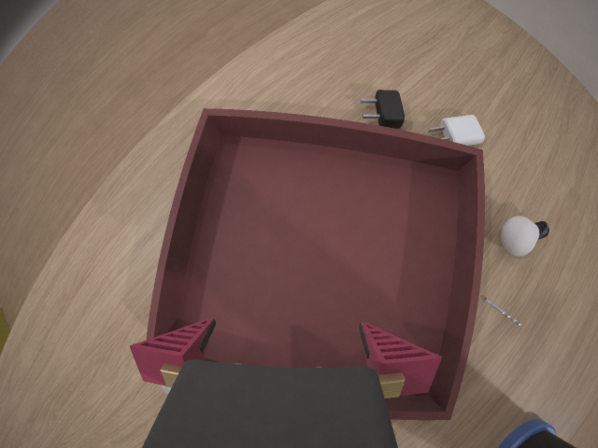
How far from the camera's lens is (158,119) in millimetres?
1088

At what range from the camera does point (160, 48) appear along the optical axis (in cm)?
120.4

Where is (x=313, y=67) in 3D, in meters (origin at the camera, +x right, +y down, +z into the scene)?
(0.016, -0.175, 0.281)

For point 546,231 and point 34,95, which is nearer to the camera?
point 546,231

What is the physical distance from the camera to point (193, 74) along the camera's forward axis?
1125 millimetres

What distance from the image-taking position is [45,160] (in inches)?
44.88

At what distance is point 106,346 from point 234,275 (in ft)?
0.579

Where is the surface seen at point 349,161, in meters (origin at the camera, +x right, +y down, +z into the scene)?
(0.047, -0.057, 0.250)

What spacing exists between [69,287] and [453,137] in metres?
0.455

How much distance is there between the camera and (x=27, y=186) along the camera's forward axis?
1122 millimetres

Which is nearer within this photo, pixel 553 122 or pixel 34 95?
pixel 553 122

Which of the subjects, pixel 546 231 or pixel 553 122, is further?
pixel 553 122

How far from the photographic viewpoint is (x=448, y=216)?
23.2 centimetres

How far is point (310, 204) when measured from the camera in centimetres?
24.5

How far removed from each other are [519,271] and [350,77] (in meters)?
0.271

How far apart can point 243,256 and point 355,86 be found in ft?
0.684

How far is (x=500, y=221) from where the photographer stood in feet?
0.751
